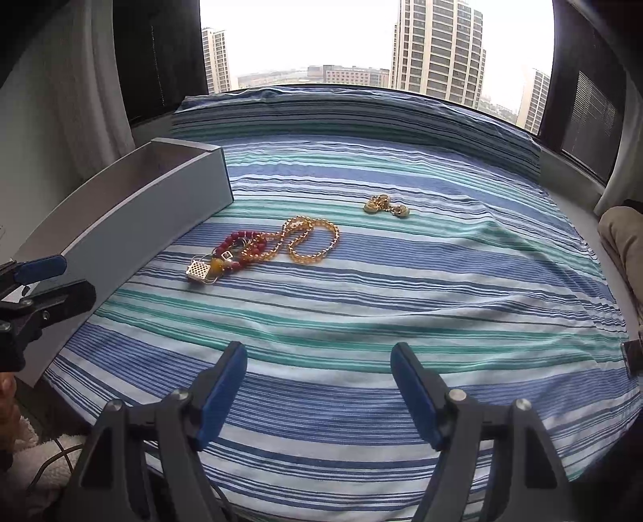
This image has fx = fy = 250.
<question>The spot at pixel (321,165) vs the spot at pixel (406,278), which is nearer the lens?</question>
<answer>the spot at pixel (406,278)</answer>
<question>The spot at pixel (407,103) vs the spot at pixel (214,217), which is nearer the lens?</question>
<answer>the spot at pixel (214,217)</answer>
<question>The spot at pixel (138,259) vs the spot at pixel (133,317), which is nearer the lens?</question>
<answer>the spot at pixel (133,317)</answer>
